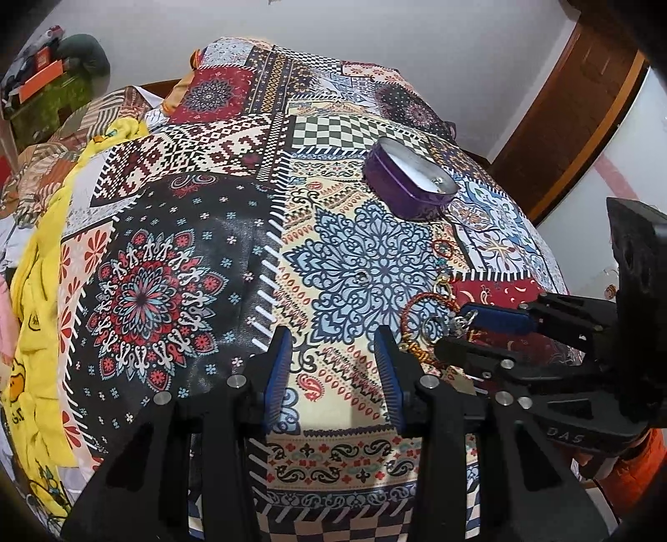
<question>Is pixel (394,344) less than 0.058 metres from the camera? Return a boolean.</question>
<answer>False</answer>
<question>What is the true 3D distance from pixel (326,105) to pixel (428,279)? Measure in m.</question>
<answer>Approx. 0.483 metres</answer>
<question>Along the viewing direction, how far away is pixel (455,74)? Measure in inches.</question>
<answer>Approx. 47.3 inches</answer>
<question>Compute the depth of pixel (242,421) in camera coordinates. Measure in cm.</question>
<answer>Approx. 6.1 centimetres</answer>
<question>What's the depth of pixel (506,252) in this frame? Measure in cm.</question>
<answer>Approx. 22.9 centimetres</answer>
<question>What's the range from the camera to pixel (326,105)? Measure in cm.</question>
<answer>Approx. 48.4 centimetres</answer>
